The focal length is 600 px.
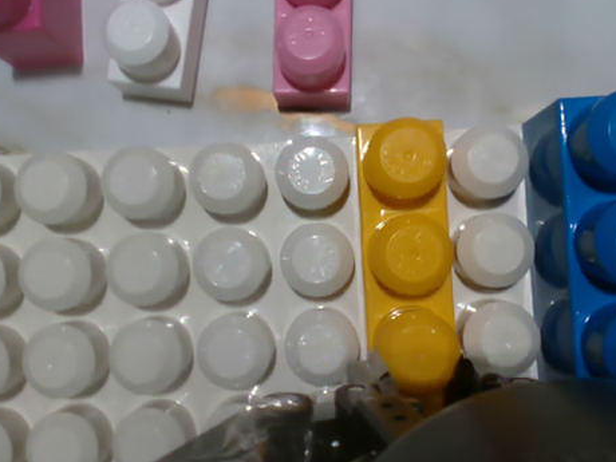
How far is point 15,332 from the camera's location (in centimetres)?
23.5

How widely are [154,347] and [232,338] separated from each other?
0.028 m

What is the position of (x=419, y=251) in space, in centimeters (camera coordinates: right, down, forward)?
(3.9, 0.7, 21.0)

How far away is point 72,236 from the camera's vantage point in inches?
9.27

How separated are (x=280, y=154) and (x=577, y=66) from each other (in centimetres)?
13.6

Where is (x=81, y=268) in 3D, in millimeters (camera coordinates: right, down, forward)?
(-84, 14, 225)

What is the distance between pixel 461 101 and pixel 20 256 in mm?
191

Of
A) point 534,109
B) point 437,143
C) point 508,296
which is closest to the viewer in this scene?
point 437,143

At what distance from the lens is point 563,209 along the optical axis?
0.209 metres

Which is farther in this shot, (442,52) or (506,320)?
(442,52)

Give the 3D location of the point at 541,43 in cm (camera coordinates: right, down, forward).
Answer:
(10.0, -8.1, 26.2)

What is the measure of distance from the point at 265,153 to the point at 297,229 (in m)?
0.038

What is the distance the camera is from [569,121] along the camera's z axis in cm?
20.8

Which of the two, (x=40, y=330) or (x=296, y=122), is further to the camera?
(x=296, y=122)

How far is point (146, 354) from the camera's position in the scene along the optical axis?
22.3 centimetres

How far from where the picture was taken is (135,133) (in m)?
0.268

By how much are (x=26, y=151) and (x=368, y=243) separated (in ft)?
0.522

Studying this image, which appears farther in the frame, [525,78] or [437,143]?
[525,78]

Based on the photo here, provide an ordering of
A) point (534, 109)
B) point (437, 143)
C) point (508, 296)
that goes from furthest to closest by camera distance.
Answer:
point (534, 109) > point (508, 296) > point (437, 143)

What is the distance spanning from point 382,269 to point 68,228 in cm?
12.2

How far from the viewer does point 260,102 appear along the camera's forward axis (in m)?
0.267

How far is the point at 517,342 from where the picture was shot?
8.64 inches

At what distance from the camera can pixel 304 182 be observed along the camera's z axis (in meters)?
0.223
